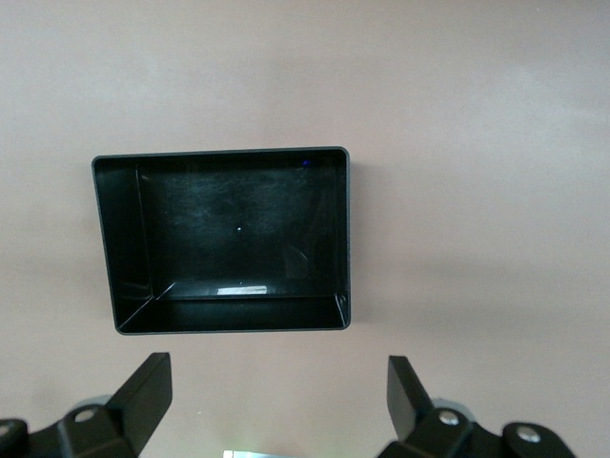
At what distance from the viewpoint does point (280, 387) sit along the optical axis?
2.038ft

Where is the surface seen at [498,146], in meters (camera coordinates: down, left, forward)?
(-0.124, -0.282, 0.543)

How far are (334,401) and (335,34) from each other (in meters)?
0.576

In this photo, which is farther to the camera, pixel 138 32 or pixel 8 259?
pixel 8 259

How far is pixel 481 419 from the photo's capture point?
2.065ft

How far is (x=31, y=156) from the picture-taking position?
1.810 feet

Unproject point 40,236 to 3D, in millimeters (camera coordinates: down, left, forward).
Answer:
(9, 420, 575)

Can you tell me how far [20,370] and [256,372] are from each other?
40.1cm

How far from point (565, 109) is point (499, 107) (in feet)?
0.316

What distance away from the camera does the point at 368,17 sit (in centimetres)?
51.2

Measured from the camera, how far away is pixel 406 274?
0.582 m

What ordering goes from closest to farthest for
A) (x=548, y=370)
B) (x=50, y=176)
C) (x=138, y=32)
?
(x=138, y=32)
(x=50, y=176)
(x=548, y=370)

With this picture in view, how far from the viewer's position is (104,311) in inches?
23.58

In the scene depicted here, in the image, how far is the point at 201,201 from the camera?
551mm

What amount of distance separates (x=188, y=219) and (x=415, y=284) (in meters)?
0.367

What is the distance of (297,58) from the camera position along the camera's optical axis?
523mm

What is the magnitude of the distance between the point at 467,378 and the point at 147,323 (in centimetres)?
51.4

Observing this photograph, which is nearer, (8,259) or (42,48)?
(42,48)

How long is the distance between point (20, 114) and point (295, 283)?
1.575 ft

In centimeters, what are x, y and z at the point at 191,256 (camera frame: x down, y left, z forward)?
(4.0, 18.0, 56.9)

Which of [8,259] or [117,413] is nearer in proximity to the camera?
[117,413]

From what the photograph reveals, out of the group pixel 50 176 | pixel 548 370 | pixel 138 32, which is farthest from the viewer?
pixel 548 370

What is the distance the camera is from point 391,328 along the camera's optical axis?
0.599m
